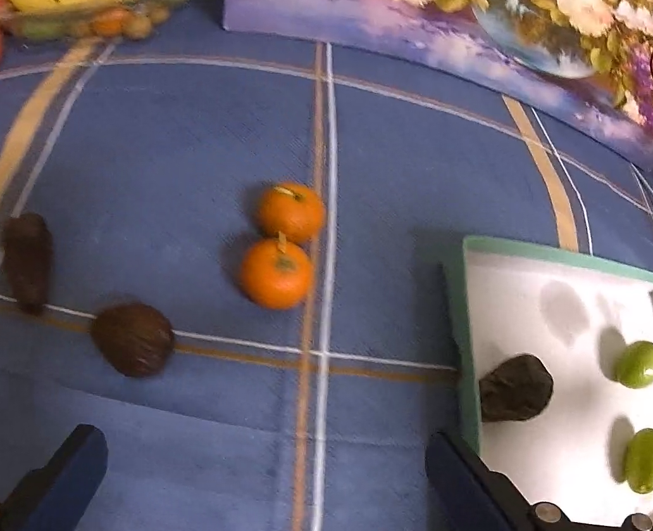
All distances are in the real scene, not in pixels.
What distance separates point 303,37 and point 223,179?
0.196 m

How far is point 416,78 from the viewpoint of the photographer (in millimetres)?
332

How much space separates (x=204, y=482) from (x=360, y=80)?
313mm

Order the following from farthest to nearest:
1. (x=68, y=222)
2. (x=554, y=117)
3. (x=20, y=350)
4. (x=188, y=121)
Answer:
(x=554, y=117), (x=188, y=121), (x=68, y=222), (x=20, y=350)

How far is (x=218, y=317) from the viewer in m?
0.192

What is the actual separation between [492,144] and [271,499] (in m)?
0.315

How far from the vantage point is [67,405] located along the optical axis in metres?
0.152

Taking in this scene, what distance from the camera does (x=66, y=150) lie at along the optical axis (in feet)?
0.708

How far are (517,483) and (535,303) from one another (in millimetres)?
120

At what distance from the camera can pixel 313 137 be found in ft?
0.856

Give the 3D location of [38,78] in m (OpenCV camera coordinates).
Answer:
(-0.242, -0.179, 0.246)

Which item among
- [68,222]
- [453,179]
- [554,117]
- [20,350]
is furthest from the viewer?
[554,117]

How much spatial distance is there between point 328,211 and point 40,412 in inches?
7.83

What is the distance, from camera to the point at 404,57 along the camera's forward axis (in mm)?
342

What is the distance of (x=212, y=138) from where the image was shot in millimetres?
243

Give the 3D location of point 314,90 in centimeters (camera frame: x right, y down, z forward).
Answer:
(-0.5, -13.9, 28.6)

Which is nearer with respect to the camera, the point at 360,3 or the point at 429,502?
the point at 429,502

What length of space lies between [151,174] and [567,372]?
1.007 ft

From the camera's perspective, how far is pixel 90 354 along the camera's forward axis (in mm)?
166

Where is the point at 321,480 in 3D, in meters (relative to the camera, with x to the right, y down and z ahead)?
(0.001, 0.103, 0.168)

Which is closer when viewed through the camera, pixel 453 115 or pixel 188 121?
pixel 188 121

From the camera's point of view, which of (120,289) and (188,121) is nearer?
(120,289)

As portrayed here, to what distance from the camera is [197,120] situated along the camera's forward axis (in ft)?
0.812
